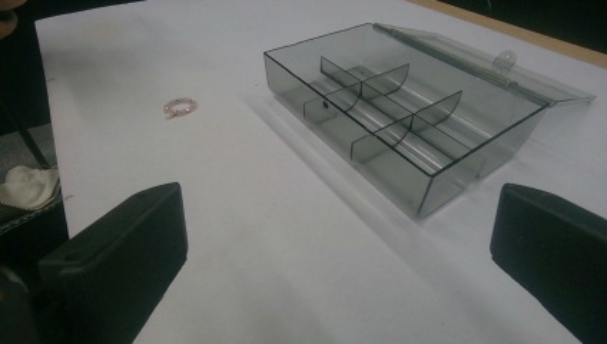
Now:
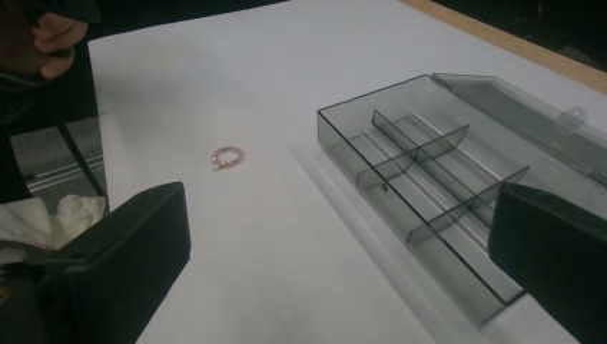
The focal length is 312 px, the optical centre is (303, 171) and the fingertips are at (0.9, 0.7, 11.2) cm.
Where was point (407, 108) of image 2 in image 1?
[354, 57]
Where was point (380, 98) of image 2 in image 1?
[325, 43]
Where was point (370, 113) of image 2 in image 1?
[318, 61]
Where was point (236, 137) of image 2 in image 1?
[189, 90]
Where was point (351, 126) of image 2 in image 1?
[300, 71]
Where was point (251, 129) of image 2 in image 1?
[204, 84]
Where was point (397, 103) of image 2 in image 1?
[343, 52]
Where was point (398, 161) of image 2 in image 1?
[345, 98]
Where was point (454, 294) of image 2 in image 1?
[395, 195]
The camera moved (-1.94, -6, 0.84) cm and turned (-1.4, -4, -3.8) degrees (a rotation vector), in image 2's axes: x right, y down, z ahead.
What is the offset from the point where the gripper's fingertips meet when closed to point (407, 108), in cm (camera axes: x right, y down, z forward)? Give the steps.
Match in image 1: (354, 57)
Lens distortion: small
Corrected for the turn = (354, 57) rotated by (1.4, 4, 3.8) degrees = (385, 51)
Disparity in y = 51 - 108 = -57 px
Pixels from centre = 51 - 171 = -120 px
Depth = (focal length · move down - pixels from centre · move ahead) / disparity = (312 · (-6) - (-120) · 0.84) / (-57) = (-1872 - (-100.8)) / (-57) = -1771.2 / (-57) = 31.1 cm
Right of the camera = (x - centre x) · depth / focal length = (407 - 303) · 31.1 / 312 = 10.4 cm
Down from the camera = (y - centre y) · depth / focal length = (108 - 171) · 31.1 / 312 = -6.3 cm
From the fingertips = (right, down, depth) - fingertips = (10.4, -6.3, 31.1) - (0.9, 0.7, 11.2) = (9.5, -7.0, 19.9) cm
Would the fingertips close on that exact spot? no
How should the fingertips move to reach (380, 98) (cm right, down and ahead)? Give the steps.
Match in image 1: (325, 43)
Lens distortion: small
Corrected for the turn = (325, 43) rotated by (1.4, 4, 3.8) degrees = (356, 35)
Disparity in y = 35 - 98 = -63 px
Pixels from centre = 35 - 171 = -136 px
Depth = (focal length · move down - pixels from centre · move ahead) / disparity = (312 · (-6) - (-136) · 0.84) / (-63) = (-1872 - (-114.24)) / (-63) = -1757.76 / (-63) = 27.9 cm
Right of the camera = (x - centre x) · depth / focal length = (380 - 303) · 27.9 / 312 = 6.9 cm
Down from the camera = (y - centre y) · depth / focal length = (98 - 171) · 27.9 / 312 = -6.5 cm
From the fingertips = (right, down, depth) - fingertips = (6.9, -6.5, 27.9) - (0.9, 0.7, 11.2) = (6.0, -7.2, 16.7) cm
Would the fingertips close on that exact spot? no
